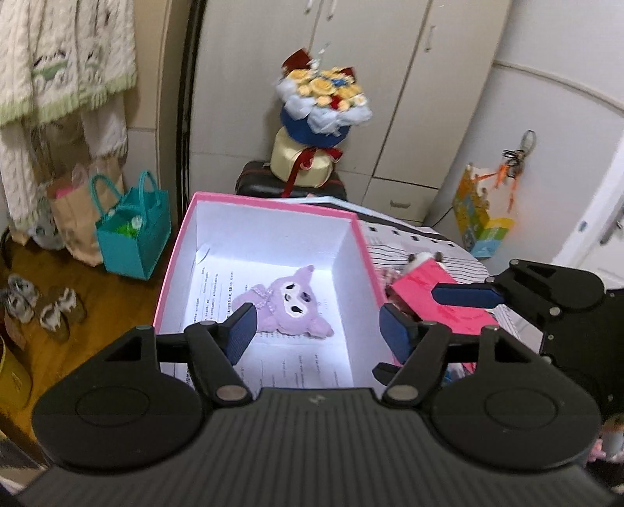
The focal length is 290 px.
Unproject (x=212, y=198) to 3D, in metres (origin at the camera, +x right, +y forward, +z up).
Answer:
(-0.122, 0.331, 0.051)

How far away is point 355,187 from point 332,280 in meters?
0.79

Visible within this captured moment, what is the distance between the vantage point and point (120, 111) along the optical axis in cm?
84.3

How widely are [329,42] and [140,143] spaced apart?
821mm

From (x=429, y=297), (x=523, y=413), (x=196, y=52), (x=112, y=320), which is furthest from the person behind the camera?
(x=112, y=320)

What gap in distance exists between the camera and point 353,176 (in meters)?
1.11

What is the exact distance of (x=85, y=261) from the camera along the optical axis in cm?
84.6

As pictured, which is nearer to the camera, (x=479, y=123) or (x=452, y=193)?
(x=479, y=123)

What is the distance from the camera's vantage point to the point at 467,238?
88.2 cm

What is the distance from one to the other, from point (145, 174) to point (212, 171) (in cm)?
27.3

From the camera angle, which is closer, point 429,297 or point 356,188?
point 429,297

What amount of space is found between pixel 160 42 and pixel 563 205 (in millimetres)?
1380

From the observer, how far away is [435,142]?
1051mm

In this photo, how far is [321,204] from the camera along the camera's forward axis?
58.3 centimetres

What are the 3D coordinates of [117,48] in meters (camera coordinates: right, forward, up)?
(-0.626, 0.608, 0.613)

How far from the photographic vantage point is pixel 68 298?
2.700 ft

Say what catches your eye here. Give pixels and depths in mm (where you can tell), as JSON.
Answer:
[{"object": "purple plush toy", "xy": [289, 307], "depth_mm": 327}, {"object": "pink box", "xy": [268, 202], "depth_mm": 348}, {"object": "teal bag", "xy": [133, 234]}, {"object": "flower bouquet", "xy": [324, 105], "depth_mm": 658}, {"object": "small furry toy", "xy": [422, 256], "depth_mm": 421}, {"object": "striped table cover", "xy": [394, 250], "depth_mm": 529}]

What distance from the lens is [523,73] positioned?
0.71 metres
